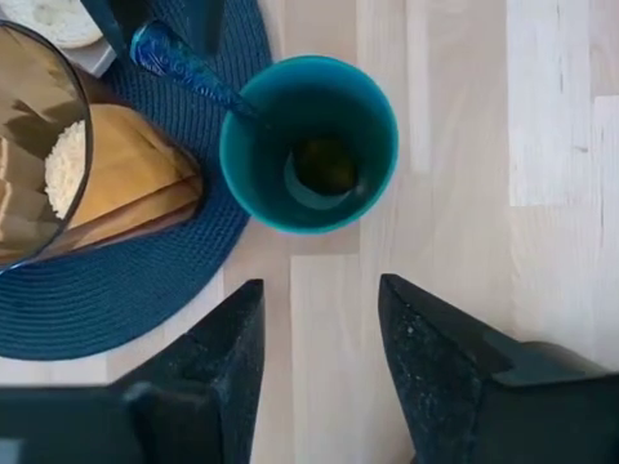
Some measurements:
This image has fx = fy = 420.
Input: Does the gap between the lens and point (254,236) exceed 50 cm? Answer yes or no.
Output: no
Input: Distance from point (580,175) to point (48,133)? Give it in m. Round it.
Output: Somewhere around 0.31 m.
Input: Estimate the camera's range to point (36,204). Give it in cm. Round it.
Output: It's roughly 21 cm from the lens.
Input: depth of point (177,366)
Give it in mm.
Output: About 61 mm from the camera.
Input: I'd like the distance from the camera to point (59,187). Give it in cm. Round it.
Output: I'd say 21 cm.
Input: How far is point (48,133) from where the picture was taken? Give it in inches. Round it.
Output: That's 8 in.
